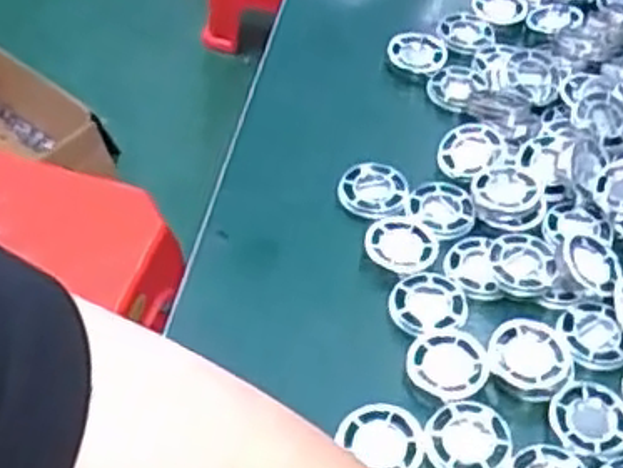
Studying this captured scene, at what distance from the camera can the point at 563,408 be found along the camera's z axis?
46.4 cm

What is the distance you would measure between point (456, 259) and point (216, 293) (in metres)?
0.128

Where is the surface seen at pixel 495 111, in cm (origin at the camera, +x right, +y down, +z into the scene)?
(11.1, -7.4, 58.2)

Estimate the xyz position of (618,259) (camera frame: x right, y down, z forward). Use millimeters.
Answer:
(168, 14, 528)

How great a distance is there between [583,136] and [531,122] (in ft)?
0.117

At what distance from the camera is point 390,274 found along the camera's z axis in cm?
51.7

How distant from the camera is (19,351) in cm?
27.4

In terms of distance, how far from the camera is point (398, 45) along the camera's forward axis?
2.082 ft

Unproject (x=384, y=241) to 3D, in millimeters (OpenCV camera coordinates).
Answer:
(40, 4, 525)

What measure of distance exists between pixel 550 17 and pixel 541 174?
0.169 meters

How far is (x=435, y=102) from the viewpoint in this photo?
24.52 inches

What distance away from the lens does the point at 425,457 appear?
0.445 metres

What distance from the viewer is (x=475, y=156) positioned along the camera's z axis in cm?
57.2

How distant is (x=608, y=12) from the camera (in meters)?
0.674

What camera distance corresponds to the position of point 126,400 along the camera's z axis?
11.51 inches
